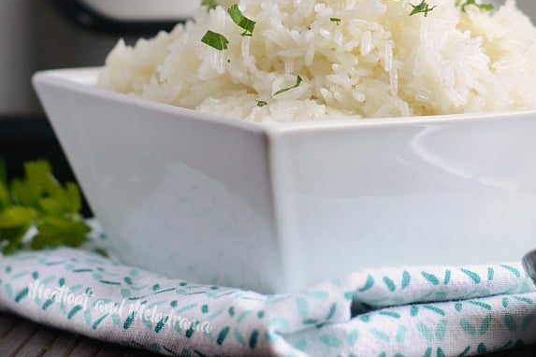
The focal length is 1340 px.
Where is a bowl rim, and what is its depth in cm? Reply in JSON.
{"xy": [88, 85], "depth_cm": 41.0}
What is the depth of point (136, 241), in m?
0.39
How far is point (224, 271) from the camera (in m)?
0.36
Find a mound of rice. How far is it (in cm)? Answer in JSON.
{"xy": [346, 44], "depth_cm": 36.0}
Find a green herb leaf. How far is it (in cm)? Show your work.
Pixel: (59, 233)
Opposite edges: (32, 238), (89, 228)
Span in pixels = √((89 - 32)² + (238 - 228)²) = 58 px
Actual span ≈ 1.8 cm
Distance = focal length × actual span / span in pixels = 1340 × 1.8 / 58 = 41.6 cm
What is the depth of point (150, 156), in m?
0.36
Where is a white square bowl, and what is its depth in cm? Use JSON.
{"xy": [342, 180], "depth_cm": 33.8}
